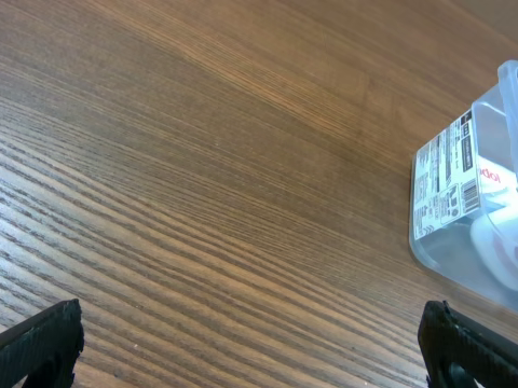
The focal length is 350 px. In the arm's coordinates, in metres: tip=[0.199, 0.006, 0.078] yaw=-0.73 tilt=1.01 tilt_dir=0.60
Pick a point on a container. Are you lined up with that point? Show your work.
Container: pixel (503, 227)
Where the gripper would land if lowered straight down: (182, 349)
Offset right in the image ≈ 0.164 m
Offset up in the image ≈ 0.065 m
Image right, in the arm's axes = (cos(yaw), sin(yaw)) = (cos(-0.73), sin(-0.73)) = (0.745, -0.667)
Image up, in the arm's axes = (-sin(yaw), cos(yaw)) = (0.667, 0.745)
Move = offset right × image right + offset up × image up = 0.164 × (0.745, -0.667) + 0.065 × (0.667, 0.745) = (0.166, -0.061) m
Target = tip + move = (0.199, 0.006) + (0.166, -0.061) = (0.365, -0.055) m
Length of the move = √(0.166² + (-0.061)²) = 0.177 m
Lined up (within 0.02 m)? 0.177 ≥ 0.02, so no
